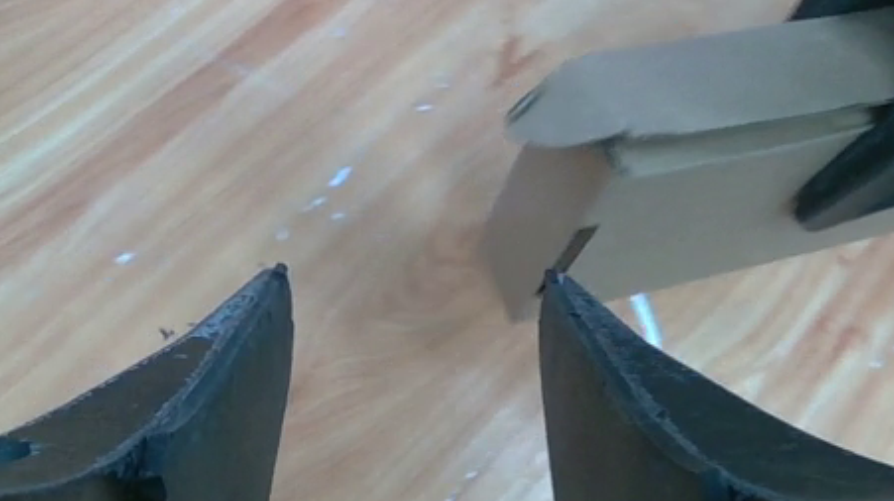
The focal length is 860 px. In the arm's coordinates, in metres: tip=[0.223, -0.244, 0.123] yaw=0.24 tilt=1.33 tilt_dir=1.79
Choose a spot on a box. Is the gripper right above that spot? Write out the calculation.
Box: pixel (678, 133)
Spot straight below the gripper: (383, 412)
Gap right in the picture ≈ 0.045 m
Gap up in the picture ≈ 0.026 m
Picture right, in the arm's axes = (cos(yaw), sin(yaw)) = (cos(0.24), sin(0.24)) = (0.971, 0.238)
Picture up, in the arm's axes = (-sin(yaw), cos(yaw)) = (-0.238, 0.971)
Move = gap right × picture right + gap up × picture up = 0.045 × (0.971, 0.238) + 0.026 × (-0.238, 0.971) = (0.038, 0.036) m
Target = tip + move = (0.223, -0.244) + (0.038, 0.036) = (0.261, -0.208) m
Length of the move = √(0.038² + 0.036²) = 0.052 m
Lined up (within 0.02 m)? 0.052 ≥ 0.02, so no
